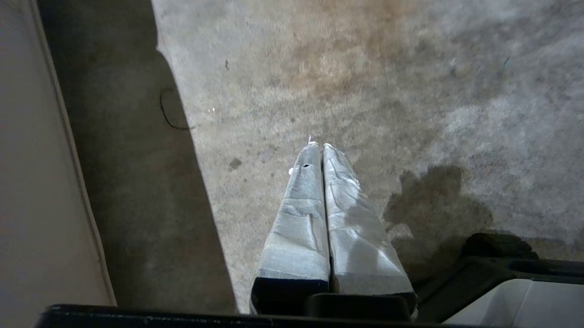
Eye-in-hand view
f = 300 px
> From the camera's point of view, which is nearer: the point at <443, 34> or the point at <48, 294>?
the point at <48, 294>
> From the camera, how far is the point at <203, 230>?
575 mm
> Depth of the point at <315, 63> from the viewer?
561 mm
